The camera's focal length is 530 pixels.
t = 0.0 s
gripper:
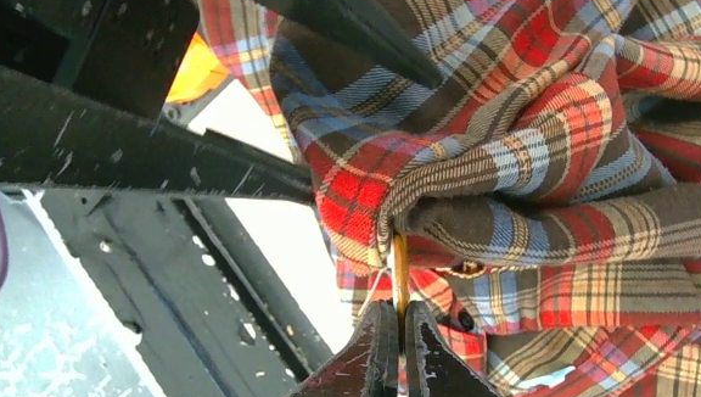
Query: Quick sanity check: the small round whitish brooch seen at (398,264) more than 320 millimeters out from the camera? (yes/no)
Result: No
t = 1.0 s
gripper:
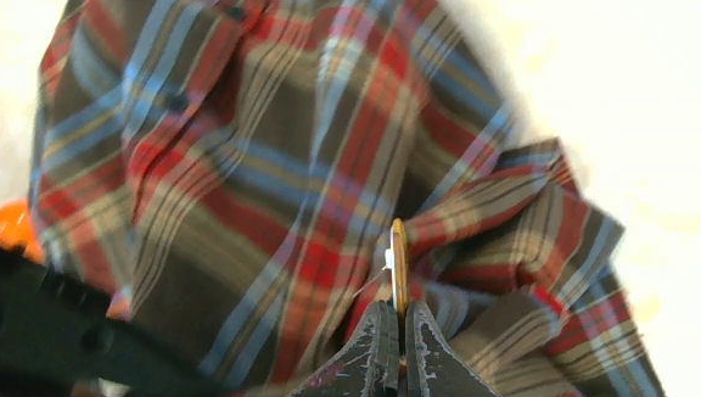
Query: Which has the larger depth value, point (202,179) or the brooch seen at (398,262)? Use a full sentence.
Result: In this photo, of point (202,179) and the brooch seen at (398,262), the more distant one is point (202,179).
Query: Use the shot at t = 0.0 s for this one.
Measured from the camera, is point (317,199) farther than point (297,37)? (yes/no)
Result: No
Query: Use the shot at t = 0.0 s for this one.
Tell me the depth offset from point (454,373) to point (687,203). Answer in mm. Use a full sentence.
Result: Behind point (454,373), at a greater camera distance, sits point (687,203), by 95 millimeters.
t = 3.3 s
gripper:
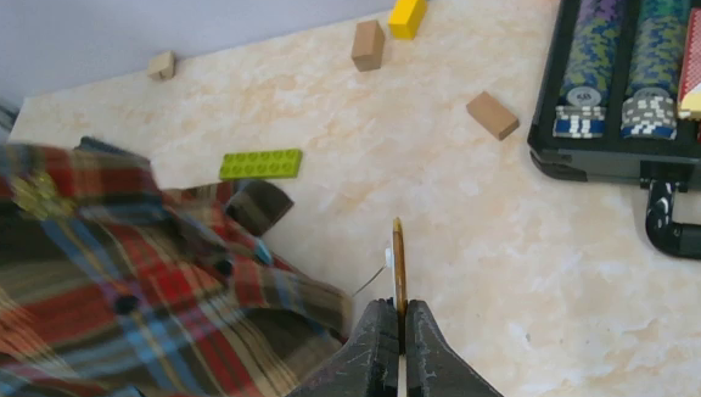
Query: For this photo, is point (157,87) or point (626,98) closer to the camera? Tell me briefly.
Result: Depth-wise, of point (157,87) and point (626,98), the nearer is point (626,98).
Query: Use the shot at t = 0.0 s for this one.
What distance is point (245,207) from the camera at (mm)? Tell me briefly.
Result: Point (245,207) lies at roughly 404 millimeters from the camera.
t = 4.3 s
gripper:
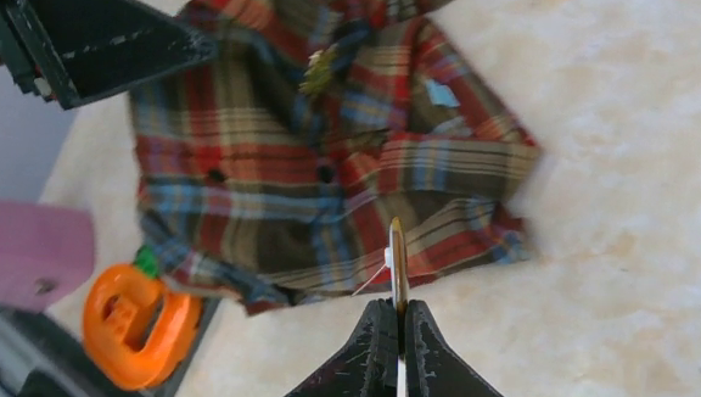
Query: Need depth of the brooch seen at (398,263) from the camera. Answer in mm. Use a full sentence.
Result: In camera coordinates, the brooch seen at (398,263) has a depth of 146 millimeters.
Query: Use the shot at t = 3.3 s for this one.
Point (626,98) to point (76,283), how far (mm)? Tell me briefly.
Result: The distance separating point (626,98) and point (76,283) is roughly 404 millimeters.
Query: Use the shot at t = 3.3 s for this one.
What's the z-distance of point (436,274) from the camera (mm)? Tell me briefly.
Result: The range from the camera to point (436,274) is 452 millimeters.
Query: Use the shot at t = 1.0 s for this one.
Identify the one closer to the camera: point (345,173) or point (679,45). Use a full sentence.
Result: The nearer to the camera, of point (345,173) and point (679,45), is point (345,173).
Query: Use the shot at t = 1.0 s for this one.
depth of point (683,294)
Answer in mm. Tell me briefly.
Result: The picture puts point (683,294) at a depth of 288 millimeters.
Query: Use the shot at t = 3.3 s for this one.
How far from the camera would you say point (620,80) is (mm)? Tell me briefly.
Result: Point (620,80) sits 407 millimeters from the camera.
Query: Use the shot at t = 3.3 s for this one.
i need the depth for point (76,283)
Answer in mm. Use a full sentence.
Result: From where the picture was taken, point (76,283) is about 329 millimeters away.
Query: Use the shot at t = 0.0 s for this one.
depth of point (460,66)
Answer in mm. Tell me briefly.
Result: The distance from the camera to point (460,66) is 186 millimeters.
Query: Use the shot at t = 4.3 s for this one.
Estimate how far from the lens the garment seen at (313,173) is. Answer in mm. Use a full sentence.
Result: The garment seen at (313,173) appears at a camera distance of 372 millimeters.
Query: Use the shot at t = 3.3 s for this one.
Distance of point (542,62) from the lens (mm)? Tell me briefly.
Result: The distance between the lens and point (542,62) is 513 millimeters.
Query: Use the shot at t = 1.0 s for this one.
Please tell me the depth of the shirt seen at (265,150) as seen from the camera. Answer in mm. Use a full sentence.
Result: The distance from the camera to the shirt seen at (265,150) is 293 millimeters.
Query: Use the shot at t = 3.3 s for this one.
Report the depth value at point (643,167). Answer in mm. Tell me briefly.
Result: The camera is separated from point (643,167) by 375 millimeters.
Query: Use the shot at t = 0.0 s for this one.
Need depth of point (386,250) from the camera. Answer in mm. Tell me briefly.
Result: The camera's distance to point (386,250) comes out to 142 millimeters.
